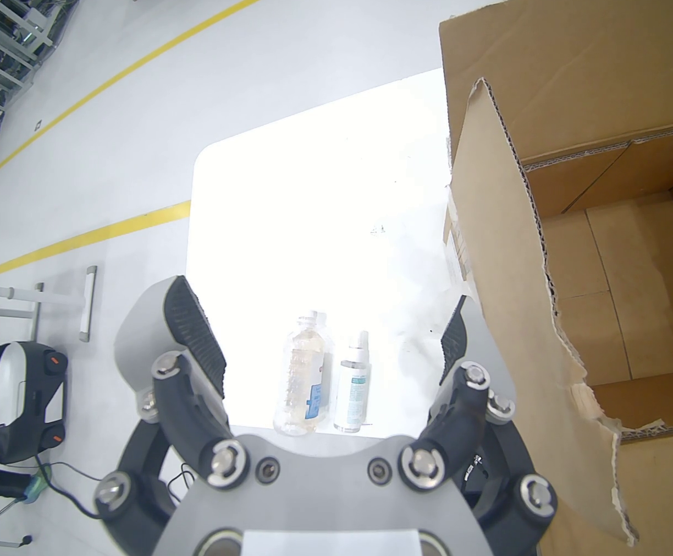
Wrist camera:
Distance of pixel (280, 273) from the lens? 451 mm from the camera.
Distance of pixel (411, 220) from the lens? 388 mm from the camera.
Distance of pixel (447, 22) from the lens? 176 mm from the camera.
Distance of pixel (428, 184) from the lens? 387 mm from the camera.
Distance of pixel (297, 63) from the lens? 1270 mm from the camera.
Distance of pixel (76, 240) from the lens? 1646 mm from the camera.
